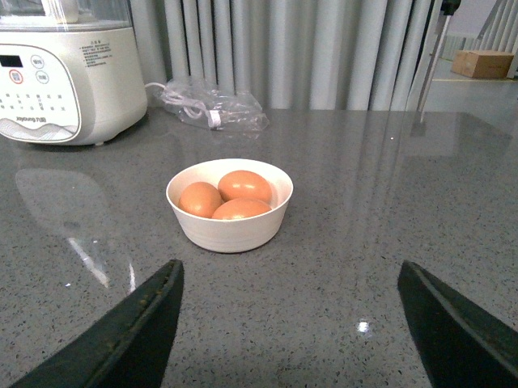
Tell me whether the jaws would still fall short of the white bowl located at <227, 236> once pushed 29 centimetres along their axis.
No.
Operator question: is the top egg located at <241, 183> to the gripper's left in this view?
Yes.
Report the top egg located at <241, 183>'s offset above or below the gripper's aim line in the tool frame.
Down: 81 millimetres.
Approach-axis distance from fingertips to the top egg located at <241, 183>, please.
About 212 millimetres.
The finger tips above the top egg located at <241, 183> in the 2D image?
No.
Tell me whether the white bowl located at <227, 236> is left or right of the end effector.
Left.
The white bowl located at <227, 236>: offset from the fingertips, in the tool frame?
Left: 35 millimetres, then down: 93 millimetres, then forward: 141 millimetres.
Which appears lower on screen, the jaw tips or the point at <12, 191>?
The jaw tips.
